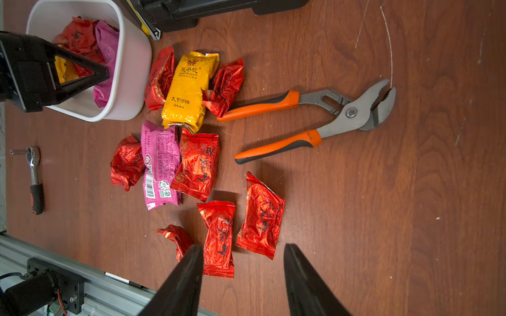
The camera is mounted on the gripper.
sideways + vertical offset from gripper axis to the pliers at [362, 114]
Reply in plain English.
Correction is 124 millimeters right and 40 millimeters up.
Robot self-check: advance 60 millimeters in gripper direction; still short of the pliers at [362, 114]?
Yes.
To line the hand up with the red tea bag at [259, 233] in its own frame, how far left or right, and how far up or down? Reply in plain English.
In the tool frame, pointing the fingers straight at the red tea bag at [259, 233] calls for a shift of 17 millimeters right and 98 millimeters down.
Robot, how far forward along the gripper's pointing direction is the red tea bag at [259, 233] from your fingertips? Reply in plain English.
Roughly 101 millimeters.
